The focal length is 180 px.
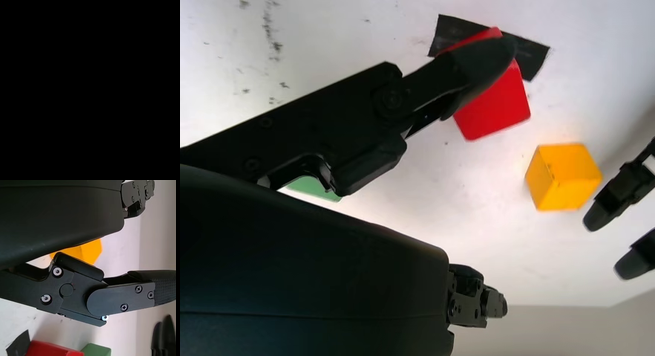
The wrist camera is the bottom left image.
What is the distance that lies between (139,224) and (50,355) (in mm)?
400

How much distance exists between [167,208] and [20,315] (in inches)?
16.38

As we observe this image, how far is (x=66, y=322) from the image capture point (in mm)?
249

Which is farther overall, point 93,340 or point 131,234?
point 131,234

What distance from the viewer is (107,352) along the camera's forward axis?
0.282 metres

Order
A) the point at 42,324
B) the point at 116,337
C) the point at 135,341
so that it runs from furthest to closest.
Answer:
the point at 135,341 > the point at 116,337 > the point at 42,324

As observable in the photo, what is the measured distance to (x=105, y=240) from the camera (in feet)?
1.068

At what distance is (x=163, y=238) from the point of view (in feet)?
1.530

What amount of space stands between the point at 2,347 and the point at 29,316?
0.035m

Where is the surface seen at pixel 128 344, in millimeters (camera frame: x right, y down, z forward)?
(120, 225, 524)

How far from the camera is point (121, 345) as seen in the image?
46.8 centimetres

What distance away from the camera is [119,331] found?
1.431 ft

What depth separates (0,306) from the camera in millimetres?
164

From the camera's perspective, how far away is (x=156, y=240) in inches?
18.81

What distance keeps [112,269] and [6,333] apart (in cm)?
24.1

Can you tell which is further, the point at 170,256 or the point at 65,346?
the point at 170,256

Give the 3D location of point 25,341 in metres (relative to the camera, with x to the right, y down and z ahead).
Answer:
(-0.063, 0.075, 0.192)

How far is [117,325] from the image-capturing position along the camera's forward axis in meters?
0.425

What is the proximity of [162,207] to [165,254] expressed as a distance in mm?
121

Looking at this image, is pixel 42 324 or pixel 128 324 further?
pixel 128 324

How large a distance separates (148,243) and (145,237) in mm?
16

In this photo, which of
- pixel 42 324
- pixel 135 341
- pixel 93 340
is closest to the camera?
pixel 42 324

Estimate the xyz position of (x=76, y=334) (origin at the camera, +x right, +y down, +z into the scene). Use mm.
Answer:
(-17, 98, 272)
